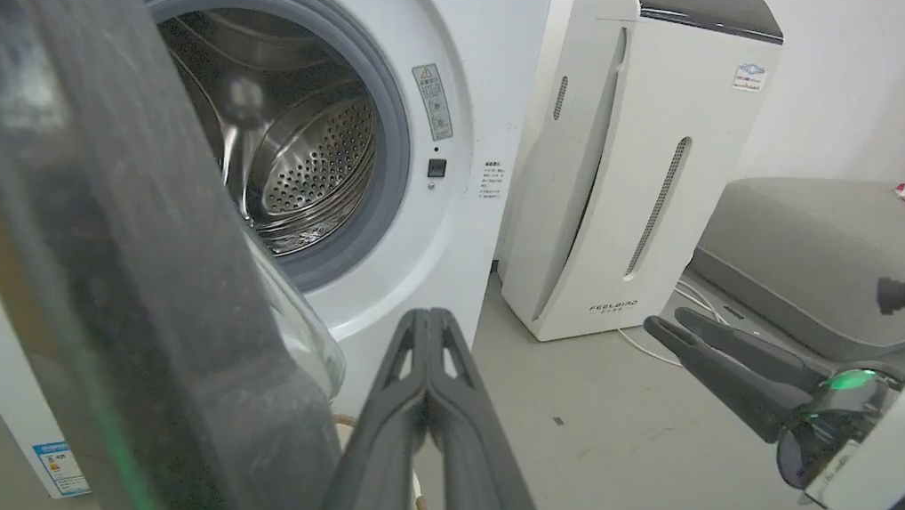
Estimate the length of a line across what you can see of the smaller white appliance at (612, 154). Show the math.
True size ≈ 40.7 cm
Edge pixels: (539, 130), (720, 191)
Apparent size = √((720 − 539)² + (191 − 130)²) = 191 px
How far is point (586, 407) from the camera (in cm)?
89.8
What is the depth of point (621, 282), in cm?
100.3
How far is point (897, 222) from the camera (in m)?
1.087
